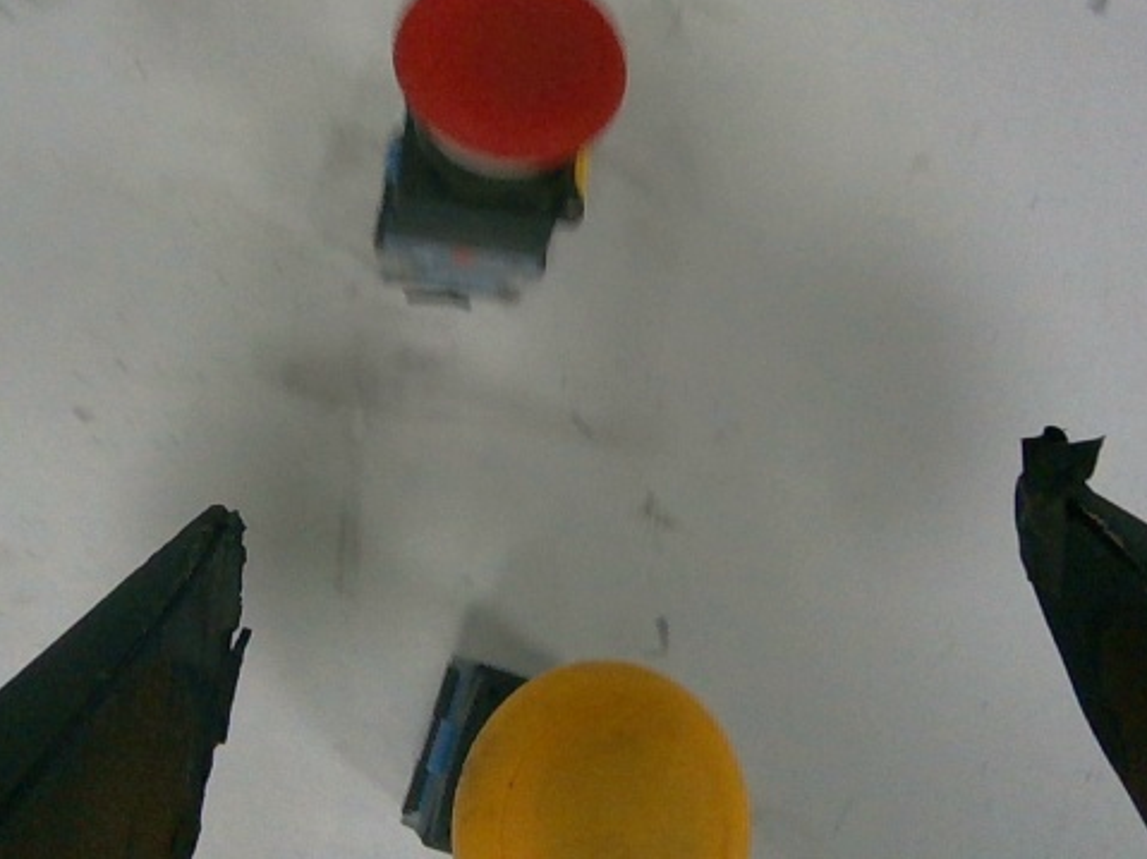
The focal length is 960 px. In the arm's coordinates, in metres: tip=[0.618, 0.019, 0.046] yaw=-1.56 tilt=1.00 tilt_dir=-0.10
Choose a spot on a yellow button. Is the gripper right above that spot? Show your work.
Yellow button: pixel (590, 764)
Spot straight below the gripper: (466, 632)
Gap right in the picture ~ 0.007 m
Gap up in the picture ~ -0.024 m
Picture right, in the arm's axes = (cos(yaw), sin(yaw)) = (cos(-1.56), sin(-1.56)) = (0.011, -1.000)
Picture up, in the arm's axes = (-sin(yaw), cos(yaw)) = (1.000, 0.011)
Move = gap right * picture right + gap up * picture up = 0.007 * (0.011, -1.000) + (-0.024) * (1.000, 0.011) = (-0.024, -0.007) m
Target = tip + move = (0.618, 0.019) + (-0.024, -0.007) = (0.594, 0.012) m
Distance to move = sqrt((-0.024)**2 + (-0.007)**2) = 0.025 m
Lined up (within 0.02 m)? 0.025 >= 0.02, so no
